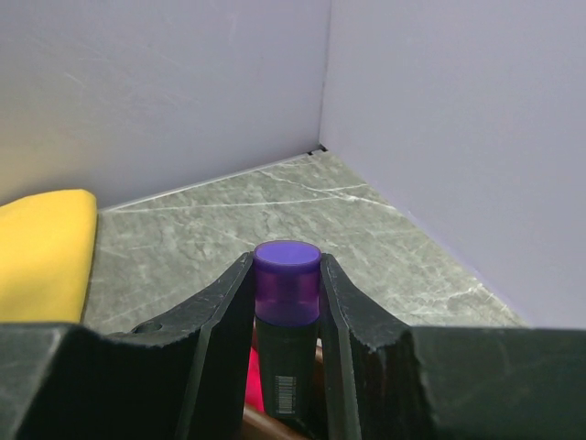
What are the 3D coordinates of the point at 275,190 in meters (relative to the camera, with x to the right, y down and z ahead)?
(-0.038, -0.042, 0.553)

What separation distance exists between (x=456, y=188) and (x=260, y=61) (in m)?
0.343

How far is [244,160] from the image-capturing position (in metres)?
0.636

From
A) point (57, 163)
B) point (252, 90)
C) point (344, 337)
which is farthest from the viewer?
point (252, 90)

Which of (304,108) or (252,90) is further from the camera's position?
(304,108)

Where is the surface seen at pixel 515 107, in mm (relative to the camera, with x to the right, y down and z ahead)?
(204, -104, 338)

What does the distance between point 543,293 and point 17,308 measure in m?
0.523

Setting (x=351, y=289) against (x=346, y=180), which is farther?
(x=346, y=180)

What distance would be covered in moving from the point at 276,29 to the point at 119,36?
0.708ft

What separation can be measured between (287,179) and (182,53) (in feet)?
0.762

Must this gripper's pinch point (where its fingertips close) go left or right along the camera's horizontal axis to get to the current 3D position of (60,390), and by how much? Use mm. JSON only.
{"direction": "left", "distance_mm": 16}

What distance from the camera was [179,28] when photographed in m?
0.471

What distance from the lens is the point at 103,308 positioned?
1.268ft

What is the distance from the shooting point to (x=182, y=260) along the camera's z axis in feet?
1.444

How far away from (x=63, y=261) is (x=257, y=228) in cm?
22.8

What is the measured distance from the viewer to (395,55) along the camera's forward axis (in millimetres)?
457

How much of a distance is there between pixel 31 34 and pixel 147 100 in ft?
0.462

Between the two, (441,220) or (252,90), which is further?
(252,90)

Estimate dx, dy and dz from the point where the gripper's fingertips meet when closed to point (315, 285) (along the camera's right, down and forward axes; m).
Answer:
(0.011, 0.006, -0.017)

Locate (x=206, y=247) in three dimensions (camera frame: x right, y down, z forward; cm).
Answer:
(-11.9, 3.8, 45.7)

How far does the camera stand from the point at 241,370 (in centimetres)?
9.9

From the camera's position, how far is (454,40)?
1.232ft

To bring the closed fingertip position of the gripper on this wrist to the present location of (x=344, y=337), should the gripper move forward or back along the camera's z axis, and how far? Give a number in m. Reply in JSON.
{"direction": "back", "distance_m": 0.081}

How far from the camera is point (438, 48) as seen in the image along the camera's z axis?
39.6 cm

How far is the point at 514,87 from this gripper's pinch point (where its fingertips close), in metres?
0.309

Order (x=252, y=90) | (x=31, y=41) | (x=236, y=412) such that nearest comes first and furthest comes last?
1. (x=236, y=412)
2. (x=31, y=41)
3. (x=252, y=90)

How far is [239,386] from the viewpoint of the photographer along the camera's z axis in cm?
9.6
